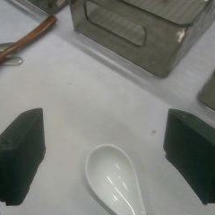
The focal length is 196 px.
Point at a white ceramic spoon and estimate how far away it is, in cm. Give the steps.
Location: (116, 179)
Endpoints: (90, 187), (136, 176)
Apparent size = √((136 - 90)² + (187 - 176)²) = 47 px
Physical size ≈ 4.5 cm
Distance from the camera = focal length · physical size / apparent size = 196 · 4.5 / 47 = 18.8 cm
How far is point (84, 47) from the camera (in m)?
0.27
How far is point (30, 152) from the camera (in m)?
0.08
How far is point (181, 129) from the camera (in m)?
0.08
